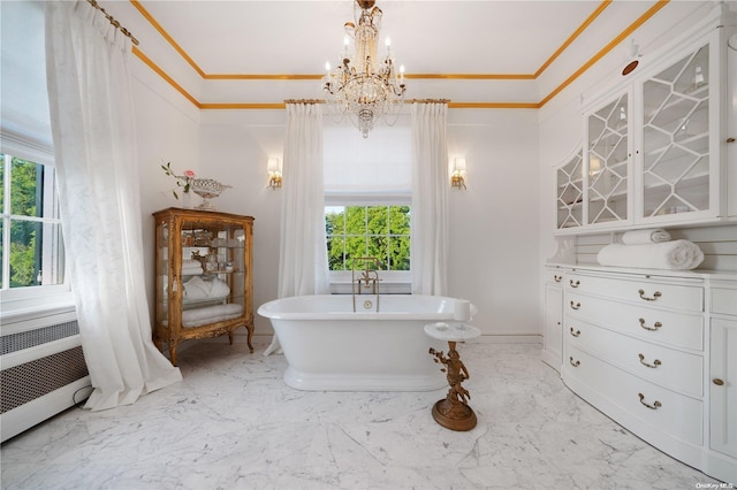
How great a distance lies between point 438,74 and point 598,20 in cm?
125

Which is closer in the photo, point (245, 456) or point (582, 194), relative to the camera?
point (245, 456)

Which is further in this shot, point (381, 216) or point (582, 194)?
point (381, 216)

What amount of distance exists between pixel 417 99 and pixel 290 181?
1.58m

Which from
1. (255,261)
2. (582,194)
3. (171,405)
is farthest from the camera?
(255,261)

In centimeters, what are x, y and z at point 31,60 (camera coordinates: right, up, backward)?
(-193, 106, -145)

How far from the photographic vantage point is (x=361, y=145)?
2746 millimetres

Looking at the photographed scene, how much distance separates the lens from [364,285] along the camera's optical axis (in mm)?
2758

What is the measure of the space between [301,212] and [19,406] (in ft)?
6.82

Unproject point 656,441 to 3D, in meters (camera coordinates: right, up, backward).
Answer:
(1.49, -1.02, -1.31)

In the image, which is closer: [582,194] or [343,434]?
[343,434]

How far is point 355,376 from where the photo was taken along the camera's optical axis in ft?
6.17

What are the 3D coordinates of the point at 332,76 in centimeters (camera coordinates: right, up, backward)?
(-27, 127, -191)

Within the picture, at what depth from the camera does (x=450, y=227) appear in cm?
278

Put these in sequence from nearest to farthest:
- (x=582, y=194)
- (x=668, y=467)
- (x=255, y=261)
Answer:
1. (x=668, y=467)
2. (x=582, y=194)
3. (x=255, y=261)

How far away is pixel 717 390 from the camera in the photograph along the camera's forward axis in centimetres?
113

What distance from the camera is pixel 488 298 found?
2764 mm

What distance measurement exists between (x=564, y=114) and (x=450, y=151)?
106 centimetres

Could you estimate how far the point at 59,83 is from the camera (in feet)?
4.80

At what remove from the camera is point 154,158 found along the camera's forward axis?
2.21 m

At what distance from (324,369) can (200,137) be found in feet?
9.07

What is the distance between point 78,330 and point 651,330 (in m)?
3.38

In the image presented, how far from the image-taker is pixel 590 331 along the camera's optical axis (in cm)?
172
